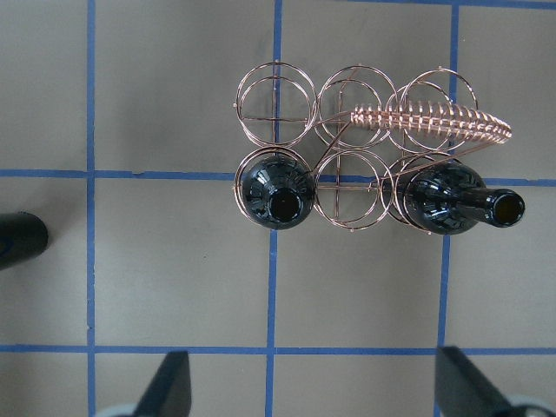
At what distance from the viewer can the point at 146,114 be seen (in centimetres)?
53.4

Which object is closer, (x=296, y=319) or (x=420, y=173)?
(x=420, y=173)

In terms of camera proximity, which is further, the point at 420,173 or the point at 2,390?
the point at 2,390

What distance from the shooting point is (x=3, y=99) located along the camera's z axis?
1.727 feet

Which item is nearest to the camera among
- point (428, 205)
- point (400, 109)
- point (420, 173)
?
point (400, 109)

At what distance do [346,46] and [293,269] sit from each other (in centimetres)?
30.8

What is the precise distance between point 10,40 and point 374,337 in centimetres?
62.7

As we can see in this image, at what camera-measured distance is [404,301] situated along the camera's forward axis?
22.09 inches

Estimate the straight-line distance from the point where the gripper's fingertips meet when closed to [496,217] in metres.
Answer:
0.211

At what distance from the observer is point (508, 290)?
1.853ft

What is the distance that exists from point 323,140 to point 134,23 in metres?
0.290

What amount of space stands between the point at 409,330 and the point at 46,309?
19.64 inches

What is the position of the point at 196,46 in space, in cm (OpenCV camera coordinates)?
(-10.9, -21.3, 53.0)

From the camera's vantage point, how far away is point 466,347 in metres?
0.568

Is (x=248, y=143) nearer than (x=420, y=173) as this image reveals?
No

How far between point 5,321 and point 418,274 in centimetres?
56.7

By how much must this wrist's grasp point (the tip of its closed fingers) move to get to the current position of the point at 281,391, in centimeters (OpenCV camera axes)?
(-0.9, 19.8, 40.4)

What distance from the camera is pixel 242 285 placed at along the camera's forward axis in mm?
552

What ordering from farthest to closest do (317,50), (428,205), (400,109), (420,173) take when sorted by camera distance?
(317,50)
(420,173)
(428,205)
(400,109)

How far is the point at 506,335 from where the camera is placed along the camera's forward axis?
0.569 meters

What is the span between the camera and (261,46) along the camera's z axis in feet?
1.749

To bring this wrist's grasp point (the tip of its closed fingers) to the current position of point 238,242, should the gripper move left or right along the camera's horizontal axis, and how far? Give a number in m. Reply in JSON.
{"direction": "left", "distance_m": 0.068}

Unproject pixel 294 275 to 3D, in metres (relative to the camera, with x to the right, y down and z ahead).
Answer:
(0.021, 0.092, 0.554)

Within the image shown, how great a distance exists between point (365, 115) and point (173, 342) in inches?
17.54

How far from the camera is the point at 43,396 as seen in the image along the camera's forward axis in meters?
0.554

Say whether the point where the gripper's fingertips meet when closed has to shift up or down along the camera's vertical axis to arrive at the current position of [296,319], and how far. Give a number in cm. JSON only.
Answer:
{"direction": "down", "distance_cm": 9.5}

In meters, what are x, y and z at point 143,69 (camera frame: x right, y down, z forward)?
(-0.178, -0.183, 0.530)
